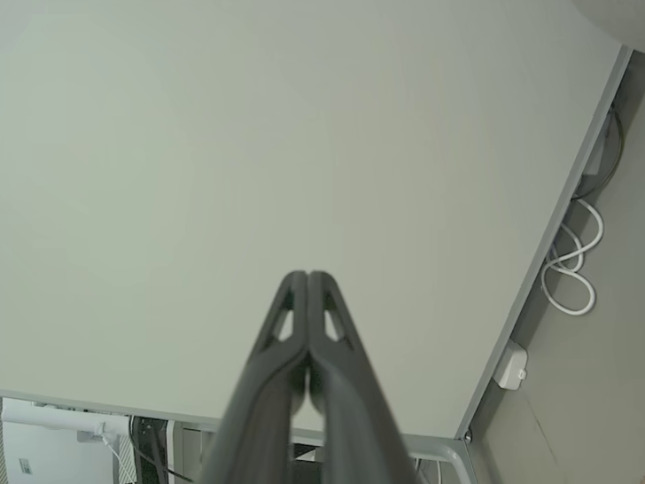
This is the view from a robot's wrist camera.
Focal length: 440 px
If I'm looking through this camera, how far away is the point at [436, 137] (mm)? 704 mm
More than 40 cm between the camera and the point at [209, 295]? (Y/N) Y
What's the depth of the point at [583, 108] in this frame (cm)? 68.9 cm
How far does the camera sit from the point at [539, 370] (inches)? 34.0 in
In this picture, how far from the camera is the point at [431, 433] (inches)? 39.7 in
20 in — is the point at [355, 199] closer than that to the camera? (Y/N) N
